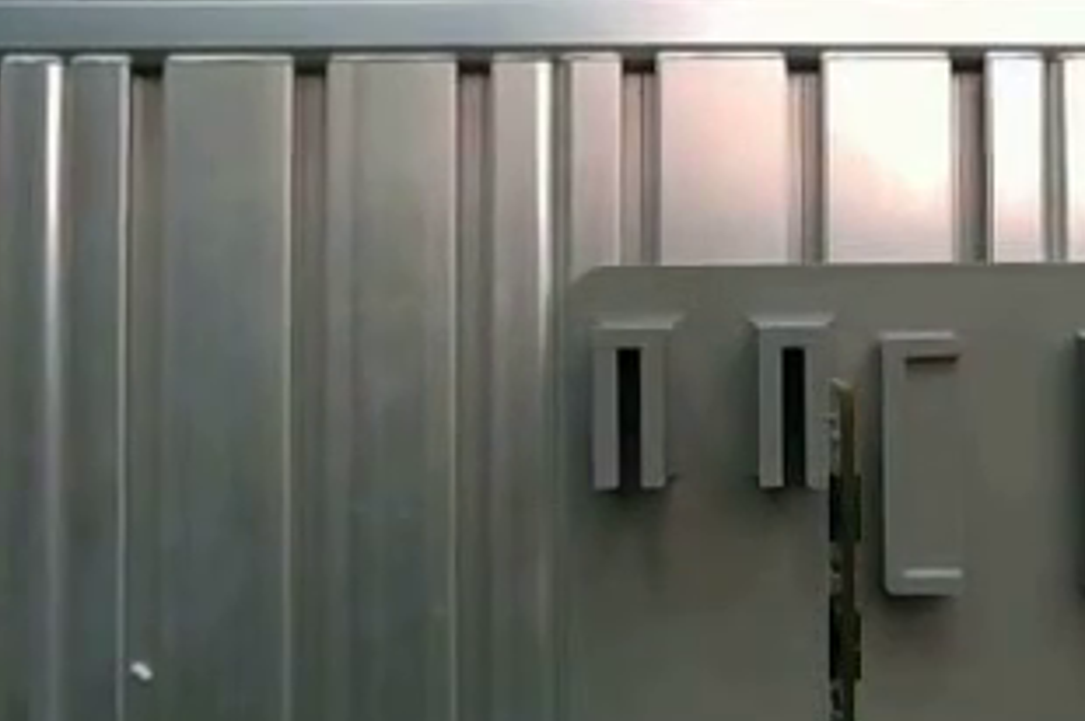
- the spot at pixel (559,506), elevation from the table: 0 mm
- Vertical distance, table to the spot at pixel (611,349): 27 mm
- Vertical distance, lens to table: 332 mm
